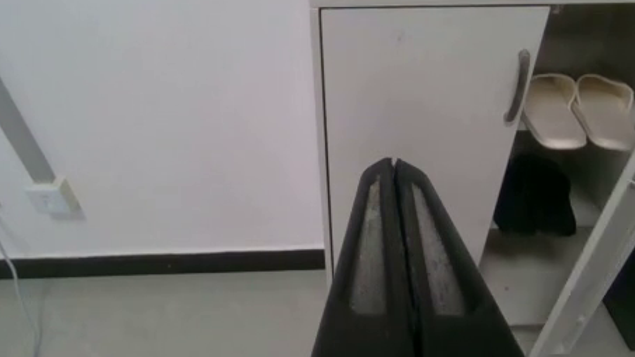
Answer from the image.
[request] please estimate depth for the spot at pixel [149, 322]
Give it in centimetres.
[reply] 111.8
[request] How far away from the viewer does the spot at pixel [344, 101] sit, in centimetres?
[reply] 54.9
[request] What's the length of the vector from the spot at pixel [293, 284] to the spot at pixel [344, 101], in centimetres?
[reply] 72.4
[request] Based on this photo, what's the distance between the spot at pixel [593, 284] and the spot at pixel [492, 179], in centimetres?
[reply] 32.1
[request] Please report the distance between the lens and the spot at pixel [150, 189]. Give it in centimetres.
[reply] 104.2
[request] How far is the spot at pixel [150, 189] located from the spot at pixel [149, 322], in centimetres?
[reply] 33.3
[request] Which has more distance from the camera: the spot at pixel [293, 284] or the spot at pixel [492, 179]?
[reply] spot at pixel [293, 284]
